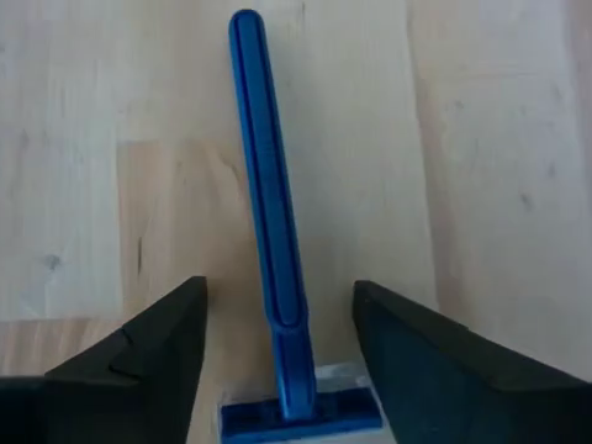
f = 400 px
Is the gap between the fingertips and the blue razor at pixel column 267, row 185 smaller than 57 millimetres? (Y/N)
Y
